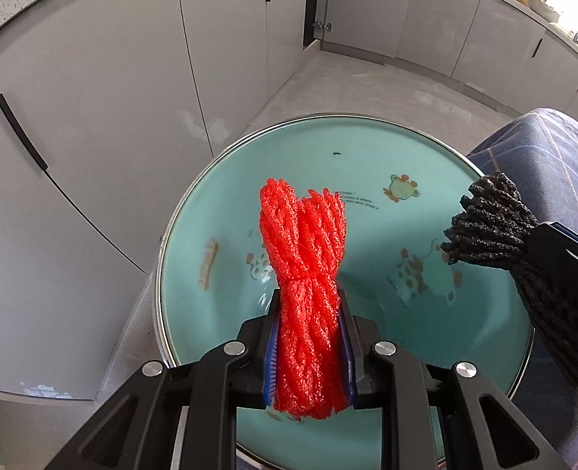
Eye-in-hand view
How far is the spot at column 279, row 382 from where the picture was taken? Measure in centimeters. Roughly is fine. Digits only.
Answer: 8
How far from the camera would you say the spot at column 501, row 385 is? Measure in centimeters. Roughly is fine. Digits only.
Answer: 9
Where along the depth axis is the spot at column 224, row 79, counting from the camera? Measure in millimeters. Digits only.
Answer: 657
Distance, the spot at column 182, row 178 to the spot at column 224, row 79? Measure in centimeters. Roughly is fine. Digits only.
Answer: 30
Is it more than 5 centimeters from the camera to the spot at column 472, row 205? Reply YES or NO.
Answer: YES
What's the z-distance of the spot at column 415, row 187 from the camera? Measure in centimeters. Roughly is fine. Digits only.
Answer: 20
